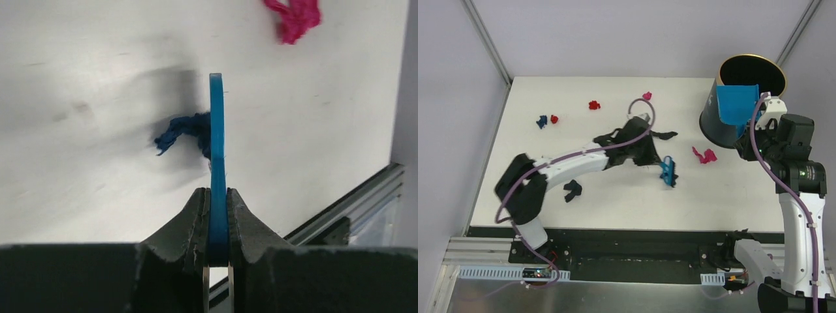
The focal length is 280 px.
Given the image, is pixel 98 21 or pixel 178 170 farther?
pixel 178 170

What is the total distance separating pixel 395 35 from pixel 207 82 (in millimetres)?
335

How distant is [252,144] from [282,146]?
0.05m

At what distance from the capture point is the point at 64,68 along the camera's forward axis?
19.1 cm

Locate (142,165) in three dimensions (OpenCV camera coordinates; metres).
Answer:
(-0.054, 0.007, 0.241)

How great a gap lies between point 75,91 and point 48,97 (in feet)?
0.06

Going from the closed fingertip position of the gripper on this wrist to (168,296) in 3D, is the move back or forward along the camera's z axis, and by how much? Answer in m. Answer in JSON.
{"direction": "back", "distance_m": 0.093}

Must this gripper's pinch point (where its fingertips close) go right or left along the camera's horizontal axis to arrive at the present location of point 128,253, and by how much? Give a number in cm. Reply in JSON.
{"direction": "left", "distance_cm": 2.0}

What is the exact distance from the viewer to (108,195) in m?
0.23

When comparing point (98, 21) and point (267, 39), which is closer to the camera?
point (98, 21)

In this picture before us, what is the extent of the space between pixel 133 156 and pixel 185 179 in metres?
0.06

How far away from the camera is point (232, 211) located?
107 millimetres

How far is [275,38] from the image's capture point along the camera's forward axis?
28.1 centimetres

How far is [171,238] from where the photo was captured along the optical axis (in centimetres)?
8.2

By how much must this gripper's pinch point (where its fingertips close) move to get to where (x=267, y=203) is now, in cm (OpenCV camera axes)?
(6.5, 3.9, 19.5)

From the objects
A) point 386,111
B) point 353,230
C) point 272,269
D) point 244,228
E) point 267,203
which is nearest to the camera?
point 272,269

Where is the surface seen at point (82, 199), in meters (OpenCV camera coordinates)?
(-0.096, 0.033, 0.221)

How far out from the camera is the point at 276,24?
0.911 ft

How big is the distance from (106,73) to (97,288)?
0.20m

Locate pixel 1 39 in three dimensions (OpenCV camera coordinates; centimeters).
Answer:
(-12.0, -6.8, 17.1)

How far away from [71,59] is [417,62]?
1.832 feet

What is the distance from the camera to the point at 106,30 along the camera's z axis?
0.653 ft

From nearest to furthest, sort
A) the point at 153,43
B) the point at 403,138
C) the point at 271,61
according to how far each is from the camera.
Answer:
the point at 153,43
the point at 271,61
the point at 403,138

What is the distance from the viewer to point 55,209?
212mm

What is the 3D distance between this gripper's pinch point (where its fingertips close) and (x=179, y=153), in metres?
0.12

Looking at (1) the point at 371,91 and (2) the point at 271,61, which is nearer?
(2) the point at 271,61

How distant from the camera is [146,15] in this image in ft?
0.69
